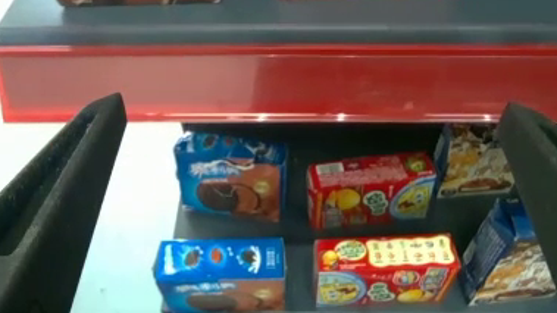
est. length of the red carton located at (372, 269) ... 5.7 in
